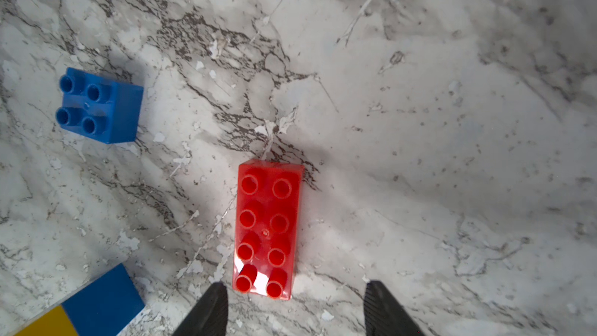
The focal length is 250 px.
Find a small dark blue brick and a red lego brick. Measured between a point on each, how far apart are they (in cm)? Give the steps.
Small dark blue brick: pixel (99, 105), depth: about 13.3 cm
Red lego brick: pixel (266, 227), depth: about 12.5 cm
Offset across the image: about 10.7 cm
Depth offset = 13.3 - 12.5 = 0.8 cm
Straight-line distance = sqrt(offset across the image^2 + depth offset^2) = sqrt(10.7^2 + 0.8^2) = 10.7 cm
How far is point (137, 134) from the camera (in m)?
0.152
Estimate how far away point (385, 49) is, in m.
0.126
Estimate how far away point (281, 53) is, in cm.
13.4
